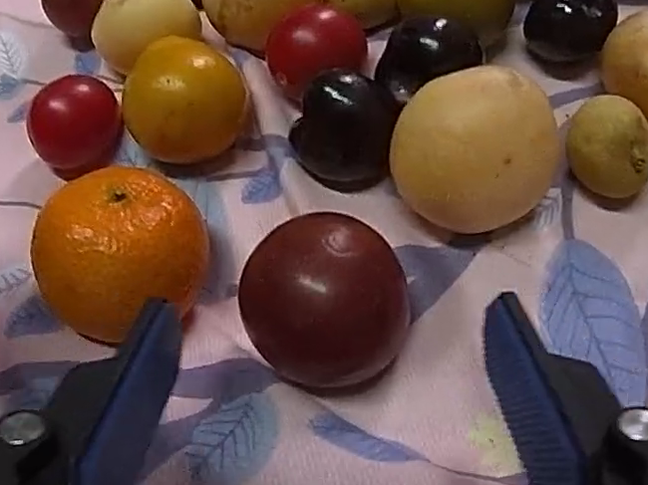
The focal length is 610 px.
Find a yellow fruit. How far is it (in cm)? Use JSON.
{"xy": [183, 100], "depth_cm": 17.0}
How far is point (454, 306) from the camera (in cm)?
15.2
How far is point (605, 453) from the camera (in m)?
0.070
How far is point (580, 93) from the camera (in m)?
0.192
